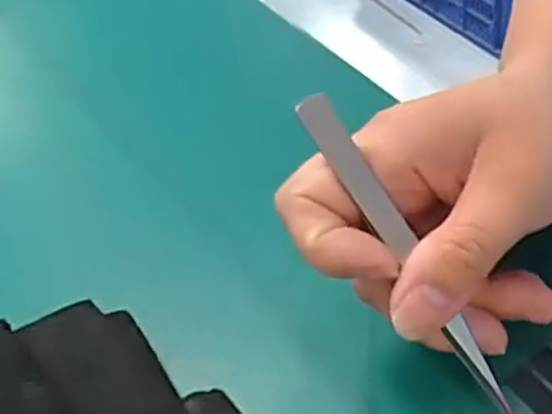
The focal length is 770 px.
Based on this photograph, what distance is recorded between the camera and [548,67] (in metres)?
0.254

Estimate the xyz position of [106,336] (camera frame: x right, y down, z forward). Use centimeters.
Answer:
(-5.7, 4.5, 27.6)

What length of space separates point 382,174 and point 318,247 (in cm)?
3.1

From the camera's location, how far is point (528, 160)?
22.5 cm

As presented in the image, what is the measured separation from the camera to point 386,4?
1.660 metres

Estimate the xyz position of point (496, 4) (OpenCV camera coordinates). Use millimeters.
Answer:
(411, -378, 1405)

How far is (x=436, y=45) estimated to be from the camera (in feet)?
5.183

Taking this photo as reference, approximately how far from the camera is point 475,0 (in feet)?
4.828

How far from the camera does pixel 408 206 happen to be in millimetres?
242

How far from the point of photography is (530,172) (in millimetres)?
224

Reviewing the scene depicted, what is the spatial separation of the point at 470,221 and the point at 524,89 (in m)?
0.051

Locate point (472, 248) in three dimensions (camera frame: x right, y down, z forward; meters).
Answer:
(0.058, 0.012, 0.218)

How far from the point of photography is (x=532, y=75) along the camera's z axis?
9.74 inches

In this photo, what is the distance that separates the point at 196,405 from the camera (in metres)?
0.228
